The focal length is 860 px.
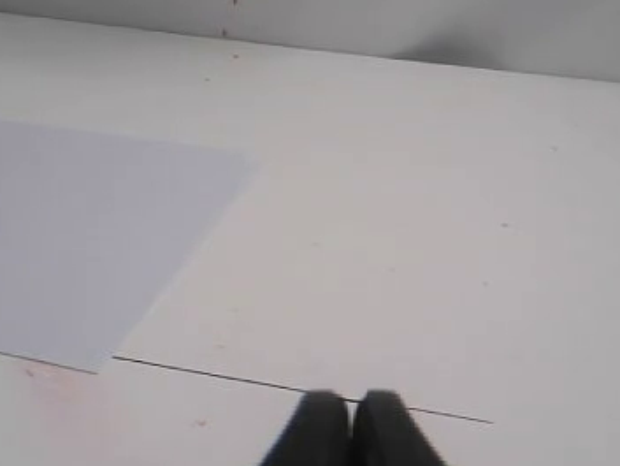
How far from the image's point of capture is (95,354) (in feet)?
1.295

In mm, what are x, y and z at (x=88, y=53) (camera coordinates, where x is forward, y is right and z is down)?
(692, -173, -140)

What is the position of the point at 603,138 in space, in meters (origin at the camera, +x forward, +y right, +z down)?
(0.582, 0.198, -0.064)

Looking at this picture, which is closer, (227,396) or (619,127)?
(227,396)

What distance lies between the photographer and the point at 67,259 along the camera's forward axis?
456 millimetres

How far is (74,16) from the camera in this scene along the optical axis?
749mm

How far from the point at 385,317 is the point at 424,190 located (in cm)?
12.7

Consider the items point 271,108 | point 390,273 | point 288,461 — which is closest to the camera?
point 288,461

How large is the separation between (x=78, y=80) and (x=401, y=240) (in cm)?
30.5

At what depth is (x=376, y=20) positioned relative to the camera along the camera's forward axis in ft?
2.245

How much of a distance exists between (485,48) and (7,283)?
410mm

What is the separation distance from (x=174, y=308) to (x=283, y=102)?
0.244 metres

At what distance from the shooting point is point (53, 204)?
0.500 metres

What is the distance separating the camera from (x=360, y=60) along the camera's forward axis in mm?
692

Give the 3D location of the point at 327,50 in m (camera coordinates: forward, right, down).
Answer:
(0.708, 0.014, -0.148)

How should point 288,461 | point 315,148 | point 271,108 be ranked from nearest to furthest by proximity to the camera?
point 288,461 < point 315,148 < point 271,108

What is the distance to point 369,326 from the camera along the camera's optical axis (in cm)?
41.2

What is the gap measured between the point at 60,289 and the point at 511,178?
27.5 cm

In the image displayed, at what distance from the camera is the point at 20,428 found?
0.357 m

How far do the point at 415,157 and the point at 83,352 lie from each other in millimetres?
255

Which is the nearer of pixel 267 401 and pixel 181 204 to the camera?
pixel 267 401

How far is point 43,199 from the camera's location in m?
0.506

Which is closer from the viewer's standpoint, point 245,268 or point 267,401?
point 267,401
